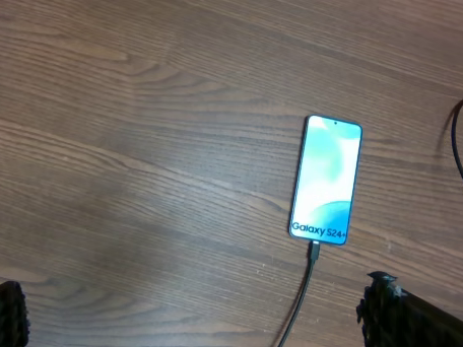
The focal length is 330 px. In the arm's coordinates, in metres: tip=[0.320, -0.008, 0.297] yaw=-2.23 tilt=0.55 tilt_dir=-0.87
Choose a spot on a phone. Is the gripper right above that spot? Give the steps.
Phone: pixel (320, 216)
Where the gripper would land: (151, 231)
Offset right in the picture ≈ 0.208 m
Offset up in the picture ≈ 0.018 m
Picture right, in the arm's axes = (cos(yaw), sin(yaw)) = (cos(-2.23), sin(-2.23)) = (-0.612, -0.790)
Picture up, in the arm's axes = (-sin(yaw), cos(yaw)) = (0.790, -0.612)
Move = offset right × picture right + offset up × picture up = 0.208 × (-0.612, -0.790) + 0.018 × (0.790, -0.612) = (-0.113, -0.175) m
New position = tip + move = (0.320, -0.008) + (-0.113, -0.175) = (0.207, -0.183) m
Length of the move = √((-0.113)² + (-0.175)²) = 0.208 m
Lined up (within 0.02 m)? 0.208 ≥ 0.02, so no
